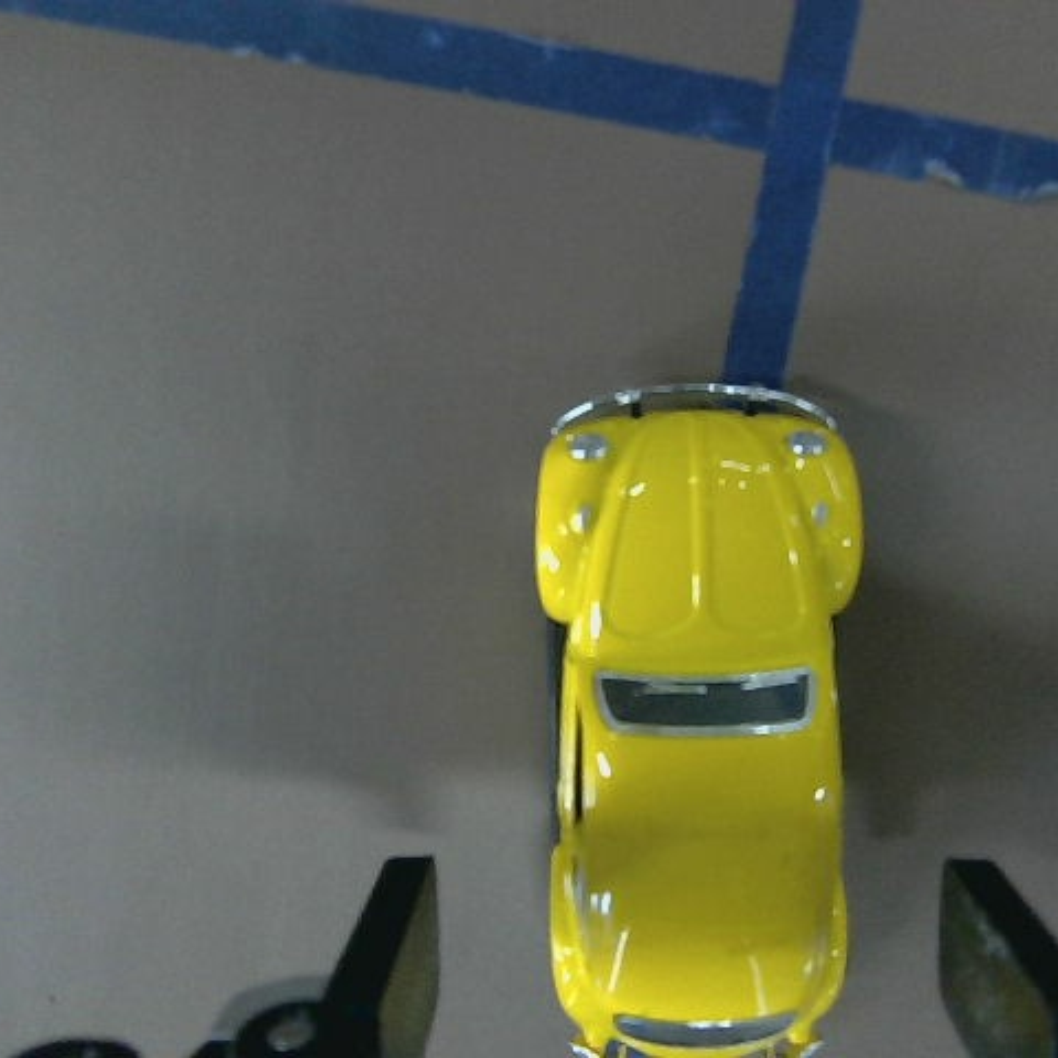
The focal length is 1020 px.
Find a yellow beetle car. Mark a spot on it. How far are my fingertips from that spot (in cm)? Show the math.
Where the fingertips would meet: pixel (684, 898), depth ≈ 16.0 cm
Yellow beetle car: pixel (699, 530), depth ≈ 13.8 cm
Ahead = object depth − fingertip depth = 13.8 − 16.0 = -2.2 cm
Right of the fingertips ≈ 0.0 cm
Down from the fingertips ≈ -5.8 cm
Distance = √(ahead² + right² + down²) = √((-2.2)² + 0.0² + (-5.8)²) = 6.2 cm
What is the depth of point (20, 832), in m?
0.170
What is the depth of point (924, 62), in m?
0.153
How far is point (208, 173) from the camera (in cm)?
15.3
